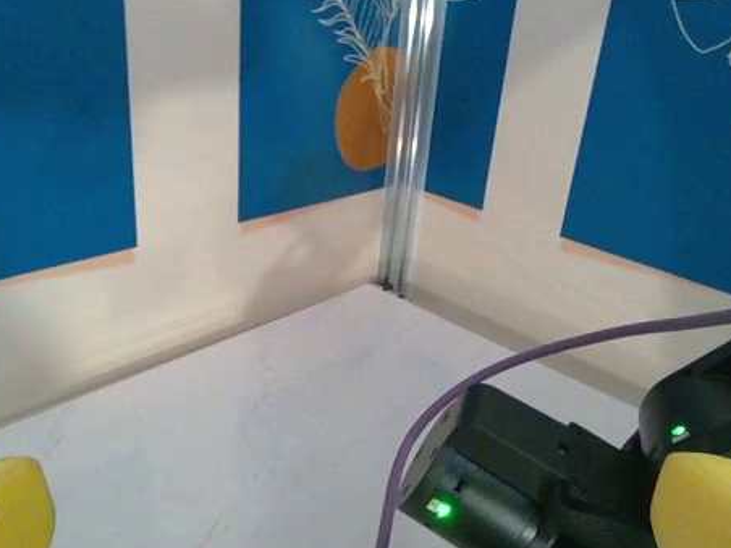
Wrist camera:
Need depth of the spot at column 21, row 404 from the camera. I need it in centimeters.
About 59.9 centimeters.
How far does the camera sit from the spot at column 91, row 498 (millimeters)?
About 496 millimeters.
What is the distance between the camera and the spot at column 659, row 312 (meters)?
About 0.712 meters.
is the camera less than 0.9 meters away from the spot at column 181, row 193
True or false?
True.
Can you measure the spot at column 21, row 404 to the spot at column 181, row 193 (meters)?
About 0.257 meters.
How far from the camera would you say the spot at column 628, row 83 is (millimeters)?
About 673 millimeters.
